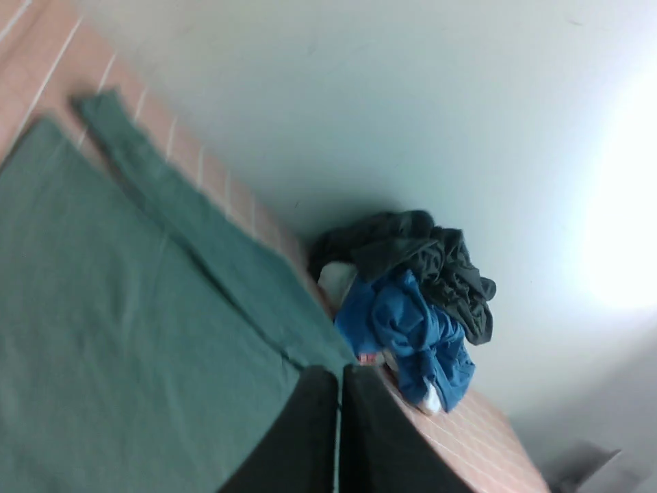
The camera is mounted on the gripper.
> Point 459,48 is how far from the camera?
a: 53 inches b: 18 inches c: 31 inches
c
> Distance, point 361,159 to point 287,467?
a: 31 inches b: 50 inches
a
> What's the depth of point 361,159 in this frame?
a: 33 inches b: 16 inches c: 139 inches d: 68 inches
a
> Please tell me the depth of point 287,467 as seen from the camera.
a: 17 inches b: 10 inches c: 6 inches d: 3 inches
d
> Quick sanity check: point 120,331 more than 10 inches out from the camera?
a: Yes b: No
a
> How far does the camera sit from point 131,248?
a: 21 inches b: 32 inches
a
> What's the camera depth reading for point 220,272?
a: 25 inches b: 39 inches
a
> How far does point 38,333 lie from the point of view of this shot?
a: 32 inches b: 15 inches
b
